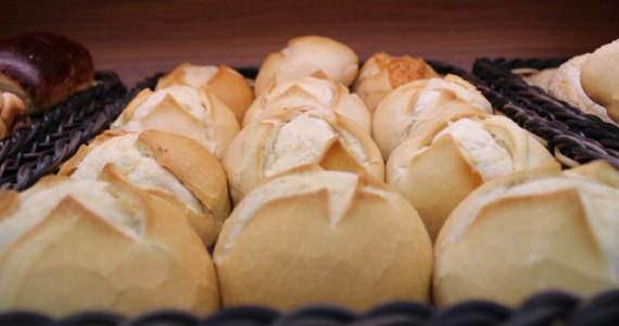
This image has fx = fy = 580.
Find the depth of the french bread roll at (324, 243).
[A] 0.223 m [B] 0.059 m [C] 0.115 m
A
